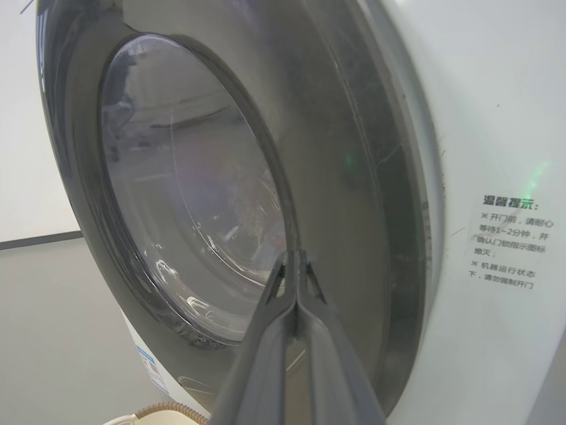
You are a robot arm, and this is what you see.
Checking: how far is the printed notice located at [510, 244] from my camera right now (m)? I'd say 0.128 m.
Give me the range from the camera to the spot at [542, 314]. [m] Estimated at 0.129 m.
Camera distance of the spot at [19, 342] (m)? Depth: 0.787 m.
I need to know which is nearer the camera, the spot at [30, 364] or the spot at [503, 236]. The nearer one is the spot at [503, 236].
depth from camera for the spot at [494, 269]
[m] About 0.136 m from the camera.
